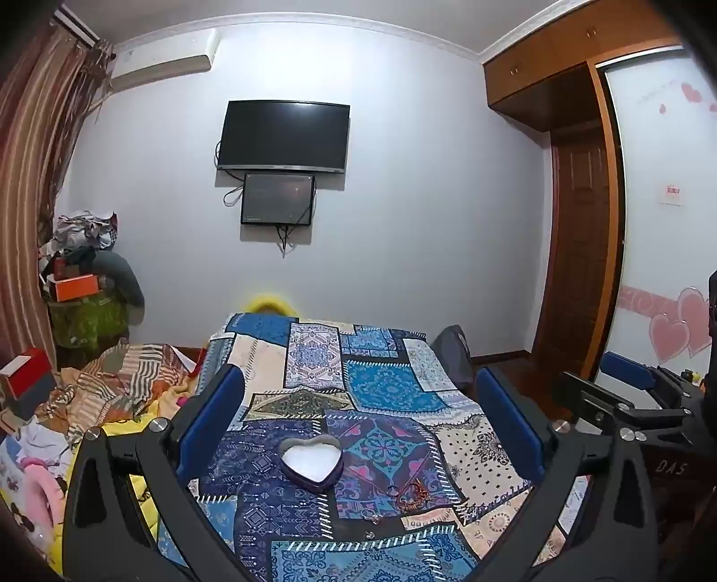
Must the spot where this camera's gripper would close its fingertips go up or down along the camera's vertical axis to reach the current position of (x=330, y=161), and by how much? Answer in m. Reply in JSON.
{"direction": "up", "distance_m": 0.748}

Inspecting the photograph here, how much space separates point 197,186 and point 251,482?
1.575 meters

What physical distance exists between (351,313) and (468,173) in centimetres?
124.3

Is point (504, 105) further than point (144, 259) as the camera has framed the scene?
Yes

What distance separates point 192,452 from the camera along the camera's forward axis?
62 millimetres

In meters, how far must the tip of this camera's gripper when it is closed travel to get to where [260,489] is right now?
0.338

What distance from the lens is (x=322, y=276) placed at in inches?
63.81

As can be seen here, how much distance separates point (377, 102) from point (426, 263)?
3.630 feet

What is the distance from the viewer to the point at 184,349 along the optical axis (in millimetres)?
922

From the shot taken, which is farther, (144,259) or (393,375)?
(144,259)

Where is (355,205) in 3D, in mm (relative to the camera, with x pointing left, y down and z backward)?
(25, -491, -1574)

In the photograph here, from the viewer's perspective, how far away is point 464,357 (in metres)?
1.653

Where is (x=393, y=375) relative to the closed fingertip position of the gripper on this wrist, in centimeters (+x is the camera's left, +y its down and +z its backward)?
(-10.4, 23.4, -68.6)

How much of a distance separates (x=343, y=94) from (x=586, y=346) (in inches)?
93.62

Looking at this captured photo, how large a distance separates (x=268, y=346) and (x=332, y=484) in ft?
1.761

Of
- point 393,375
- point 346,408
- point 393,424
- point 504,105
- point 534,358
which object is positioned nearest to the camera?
point 393,424

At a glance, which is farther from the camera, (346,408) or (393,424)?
(346,408)

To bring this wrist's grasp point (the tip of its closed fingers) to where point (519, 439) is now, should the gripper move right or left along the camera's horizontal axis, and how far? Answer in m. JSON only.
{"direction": "right", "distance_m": 0.053}

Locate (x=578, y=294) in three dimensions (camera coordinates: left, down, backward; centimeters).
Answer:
(-163.1, 4.3, -157.7)

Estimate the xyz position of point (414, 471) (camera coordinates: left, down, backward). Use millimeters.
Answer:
(-91, 302, -376)

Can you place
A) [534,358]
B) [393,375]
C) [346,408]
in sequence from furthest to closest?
[534,358] → [393,375] → [346,408]

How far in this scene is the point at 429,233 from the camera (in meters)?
1.710

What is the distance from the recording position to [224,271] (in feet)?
4.859

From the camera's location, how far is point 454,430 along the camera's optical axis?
0.478 metres

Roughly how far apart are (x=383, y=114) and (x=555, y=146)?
153.1 cm

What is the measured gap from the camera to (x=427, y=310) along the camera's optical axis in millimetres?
1818

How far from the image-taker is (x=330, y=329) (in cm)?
97.5
